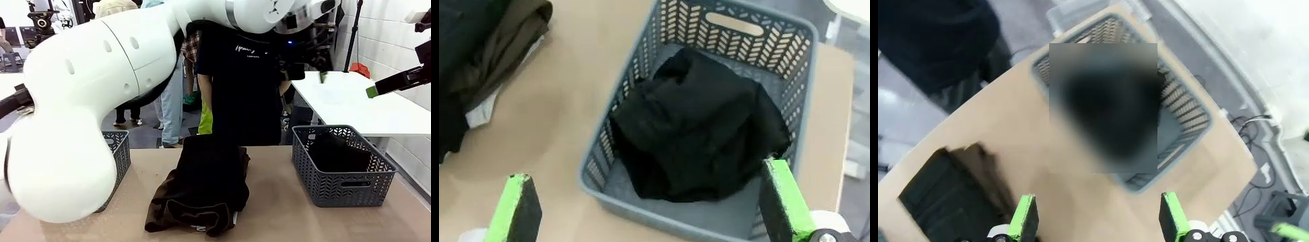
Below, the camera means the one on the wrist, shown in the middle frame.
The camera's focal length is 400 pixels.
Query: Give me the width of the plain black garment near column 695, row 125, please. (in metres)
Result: It's about 0.197 metres across.
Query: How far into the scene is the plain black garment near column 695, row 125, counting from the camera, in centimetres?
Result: The camera is 41.9 centimetres from the plain black garment near column 695, row 125.
